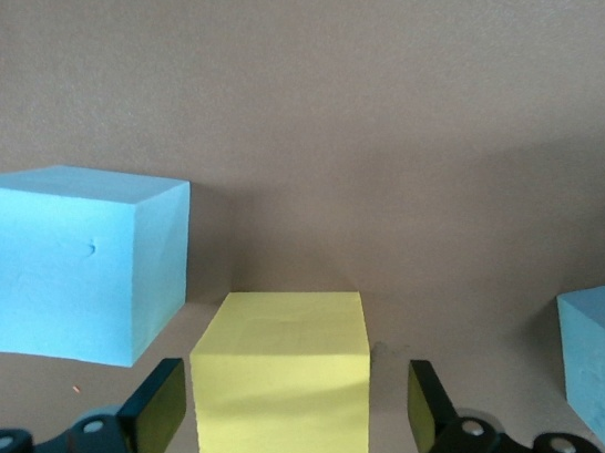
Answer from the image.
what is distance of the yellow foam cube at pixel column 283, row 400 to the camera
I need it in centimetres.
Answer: 15.0
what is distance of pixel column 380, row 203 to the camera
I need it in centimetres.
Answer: 19.2
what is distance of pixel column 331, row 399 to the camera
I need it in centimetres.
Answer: 14.9
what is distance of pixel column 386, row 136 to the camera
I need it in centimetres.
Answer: 18.5
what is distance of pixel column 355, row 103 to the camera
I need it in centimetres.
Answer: 18.3
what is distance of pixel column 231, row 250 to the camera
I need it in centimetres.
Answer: 20.3
